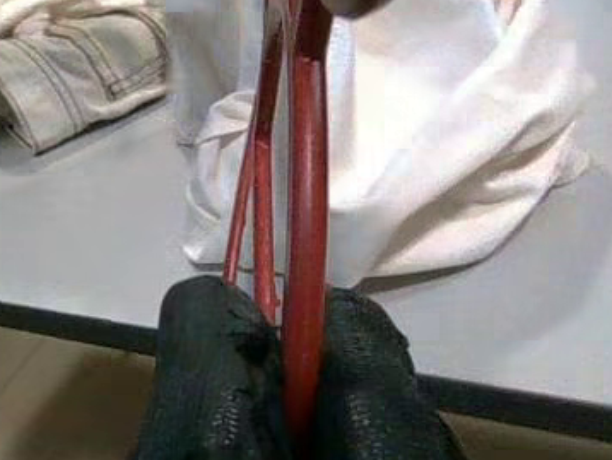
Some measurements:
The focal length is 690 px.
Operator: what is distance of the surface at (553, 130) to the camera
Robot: 25cm
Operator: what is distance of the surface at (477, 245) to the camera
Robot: 24cm
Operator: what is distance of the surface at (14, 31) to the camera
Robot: 43cm
